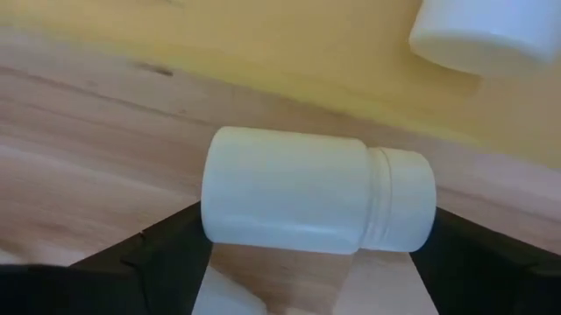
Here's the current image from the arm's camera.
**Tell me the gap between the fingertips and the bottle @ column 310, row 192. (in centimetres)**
About 2.9cm straight-line.

